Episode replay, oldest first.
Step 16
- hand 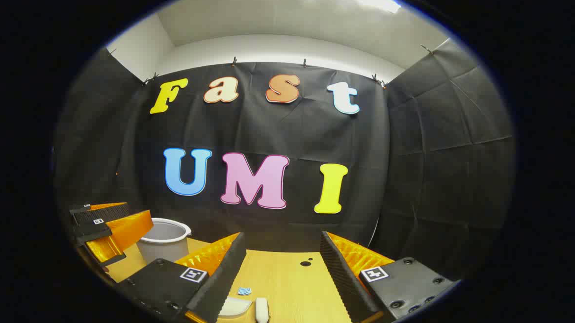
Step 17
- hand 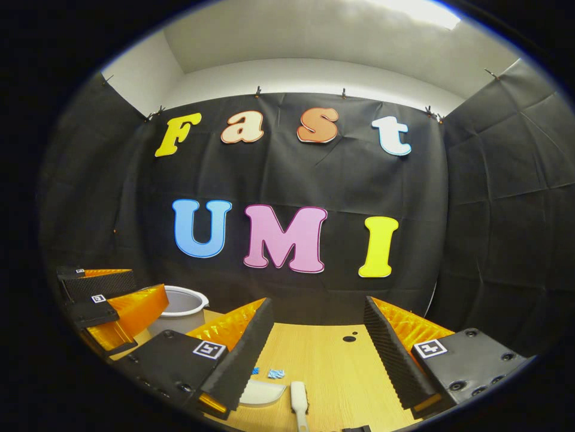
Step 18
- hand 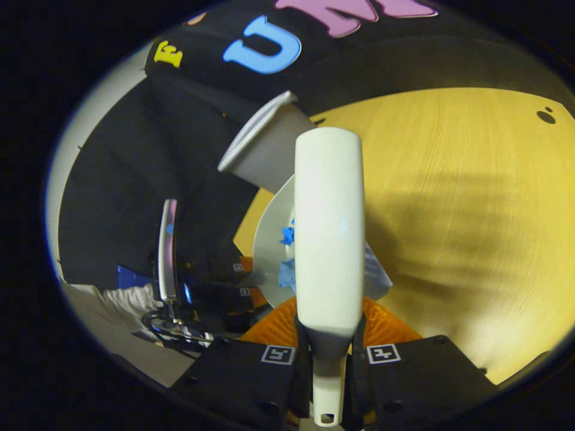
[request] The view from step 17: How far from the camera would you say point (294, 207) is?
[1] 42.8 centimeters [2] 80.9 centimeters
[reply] [2]
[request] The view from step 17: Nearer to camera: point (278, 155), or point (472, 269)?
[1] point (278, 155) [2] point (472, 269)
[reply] [2]
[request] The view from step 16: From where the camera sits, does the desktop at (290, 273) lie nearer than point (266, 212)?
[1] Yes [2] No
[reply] [1]
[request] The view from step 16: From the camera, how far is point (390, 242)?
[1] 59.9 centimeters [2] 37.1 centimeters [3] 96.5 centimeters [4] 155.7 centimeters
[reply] [1]
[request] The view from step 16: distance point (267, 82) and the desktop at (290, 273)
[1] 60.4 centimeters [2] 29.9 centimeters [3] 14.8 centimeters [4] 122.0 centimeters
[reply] [4]
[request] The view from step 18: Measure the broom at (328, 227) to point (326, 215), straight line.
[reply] 0.7 centimeters
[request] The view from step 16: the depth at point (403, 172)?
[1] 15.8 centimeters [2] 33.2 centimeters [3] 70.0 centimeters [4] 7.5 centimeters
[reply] [3]
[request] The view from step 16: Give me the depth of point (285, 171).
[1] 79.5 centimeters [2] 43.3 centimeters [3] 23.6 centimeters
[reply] [1]
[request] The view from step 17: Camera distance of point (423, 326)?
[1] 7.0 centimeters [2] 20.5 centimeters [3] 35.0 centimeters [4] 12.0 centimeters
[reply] [1]
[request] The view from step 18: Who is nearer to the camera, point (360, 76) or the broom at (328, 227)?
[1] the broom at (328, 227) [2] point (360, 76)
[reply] [1]
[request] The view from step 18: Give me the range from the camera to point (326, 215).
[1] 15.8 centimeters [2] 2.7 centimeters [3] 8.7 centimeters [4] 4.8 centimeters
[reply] [3]
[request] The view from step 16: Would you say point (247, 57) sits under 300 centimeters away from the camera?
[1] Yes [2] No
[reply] [1]
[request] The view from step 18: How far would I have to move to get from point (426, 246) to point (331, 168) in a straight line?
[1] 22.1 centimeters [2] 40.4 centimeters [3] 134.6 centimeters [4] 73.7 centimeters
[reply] [1]
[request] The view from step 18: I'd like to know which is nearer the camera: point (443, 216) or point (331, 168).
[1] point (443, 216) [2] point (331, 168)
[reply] [2]
